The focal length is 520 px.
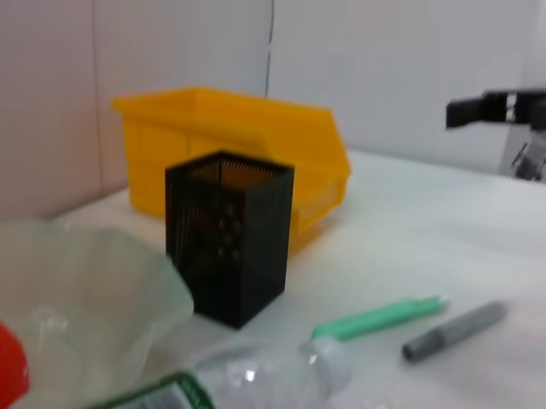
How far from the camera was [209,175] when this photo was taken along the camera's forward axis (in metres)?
0.424

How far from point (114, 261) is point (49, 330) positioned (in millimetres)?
64

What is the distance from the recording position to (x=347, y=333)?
1.253ft

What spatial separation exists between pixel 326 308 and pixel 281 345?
0.065 m

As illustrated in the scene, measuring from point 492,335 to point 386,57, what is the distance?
1.761ft

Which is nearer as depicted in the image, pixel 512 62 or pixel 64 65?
pixel 64 65

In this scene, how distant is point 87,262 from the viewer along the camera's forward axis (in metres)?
0.396

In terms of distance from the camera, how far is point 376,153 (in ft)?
2.873

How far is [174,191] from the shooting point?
0.374 meters

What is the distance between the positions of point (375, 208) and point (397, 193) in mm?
67

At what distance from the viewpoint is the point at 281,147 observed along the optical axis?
590 millimetres

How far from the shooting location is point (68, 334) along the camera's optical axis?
0.367 m

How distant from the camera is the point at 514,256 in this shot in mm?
534

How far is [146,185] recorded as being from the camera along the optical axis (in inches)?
21.73

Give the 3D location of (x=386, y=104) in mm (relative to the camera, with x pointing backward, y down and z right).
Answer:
(-846, -166, 192)

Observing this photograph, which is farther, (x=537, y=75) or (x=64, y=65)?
(x=537, y=75)

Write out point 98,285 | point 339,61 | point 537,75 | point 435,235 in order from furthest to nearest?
point 537,75 → point 339,61 → point 435,235 → point 98,285

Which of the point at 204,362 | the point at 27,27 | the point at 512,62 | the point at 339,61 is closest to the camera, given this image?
the point at 204,362

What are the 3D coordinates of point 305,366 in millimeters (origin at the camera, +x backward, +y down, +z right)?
(-284, 87, 21)

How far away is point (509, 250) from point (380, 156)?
0.339 meters

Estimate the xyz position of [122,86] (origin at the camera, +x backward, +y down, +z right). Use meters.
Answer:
(-0.607, -0.140, -0.168)

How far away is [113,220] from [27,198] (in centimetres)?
8.5
